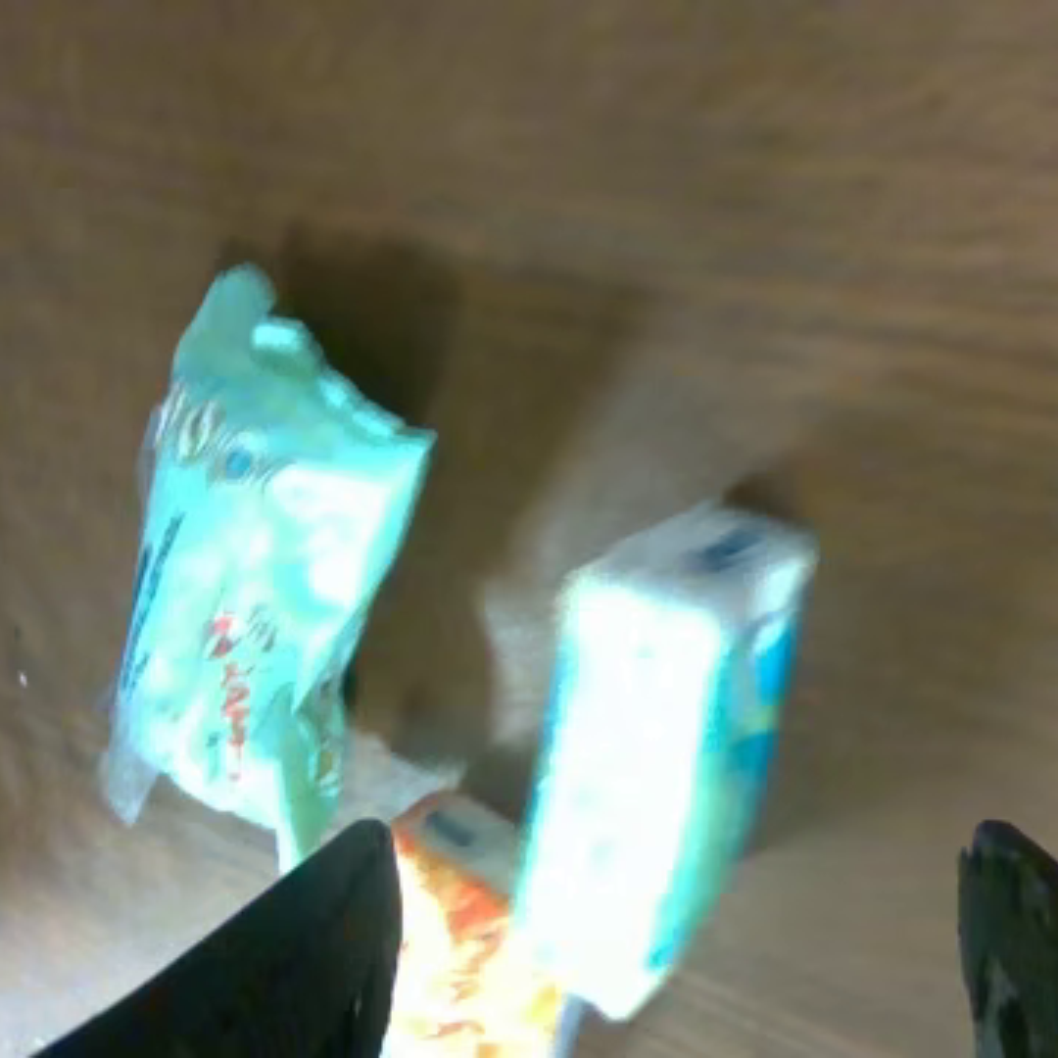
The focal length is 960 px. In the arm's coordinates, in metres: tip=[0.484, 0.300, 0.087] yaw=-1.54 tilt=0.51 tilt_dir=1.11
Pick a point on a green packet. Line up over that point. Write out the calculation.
Green packet: pixel (283, 465)
Where the gripper would land: (885, 628)
Gap right in the picture: about -0.107 m
Gap up in the picture: about 0.028 m
Picture right, in the arm's axes = (cos(yaw), sin(yaw)) = (cos(-1.54), sin(-1.54)) = (0.031, -1.000)
Picture up, in the arm's axes = (-sin(yaw), cos(yaw)) = (1.000, 0.031)
Move = gap right * picture right + gap up * picture up = -0.107 * (0.031, -1.000) + 0.028 * (1.000, 0.031) = (0.025, 0.108) m
Goal = tip + move = (0.484, 0.300) + (0.025, 0.108) = (0.509, 0.408) m
Distance to move = sqrt(0.025^2 + 0.108^2) = 0.111 m
Lined up already (within 0.02 m)? 0.111 >= 0.02, so no
